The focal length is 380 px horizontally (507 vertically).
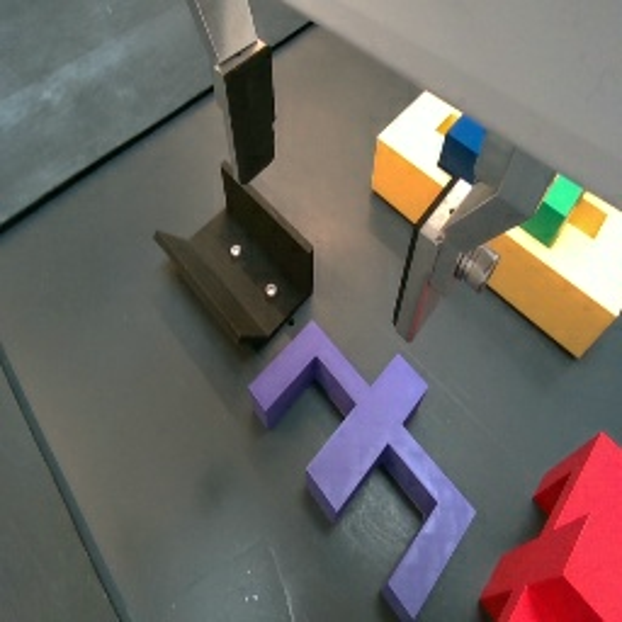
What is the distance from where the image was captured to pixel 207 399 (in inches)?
12.34

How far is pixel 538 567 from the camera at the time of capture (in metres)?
0.197

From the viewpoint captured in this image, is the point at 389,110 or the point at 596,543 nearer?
the point at 596,543

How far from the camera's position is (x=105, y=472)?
0.943 ft

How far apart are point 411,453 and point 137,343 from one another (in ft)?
0.789

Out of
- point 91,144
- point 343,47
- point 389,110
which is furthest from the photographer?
point 343,47

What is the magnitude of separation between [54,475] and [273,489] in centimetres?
16.9

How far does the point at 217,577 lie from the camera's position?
255mm

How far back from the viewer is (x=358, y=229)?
1.295 feet

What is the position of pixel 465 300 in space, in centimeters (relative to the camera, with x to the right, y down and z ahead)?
(15.2, -0.7, 35.6)

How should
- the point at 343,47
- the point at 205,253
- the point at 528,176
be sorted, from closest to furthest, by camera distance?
the point at 528,176, the point at 205,253, the point at 343,47

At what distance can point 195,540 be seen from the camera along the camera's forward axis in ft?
0.877

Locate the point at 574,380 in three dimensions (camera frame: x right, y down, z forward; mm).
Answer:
(231, 45, 321)

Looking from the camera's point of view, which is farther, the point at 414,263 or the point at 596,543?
the point at 596,543

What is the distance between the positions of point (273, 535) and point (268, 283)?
0.543 ft

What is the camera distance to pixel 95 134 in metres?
0.424

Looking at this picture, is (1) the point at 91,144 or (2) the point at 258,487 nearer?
(2) the point at 258,487

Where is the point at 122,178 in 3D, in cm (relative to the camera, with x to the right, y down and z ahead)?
(-20.6, -11.2, 42.7)

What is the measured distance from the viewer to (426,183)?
358 millimetres

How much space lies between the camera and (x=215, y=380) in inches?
12.64

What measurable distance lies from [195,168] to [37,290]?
18.5 cm

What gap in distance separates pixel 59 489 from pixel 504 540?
1.076 feet

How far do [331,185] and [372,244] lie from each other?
0.076m
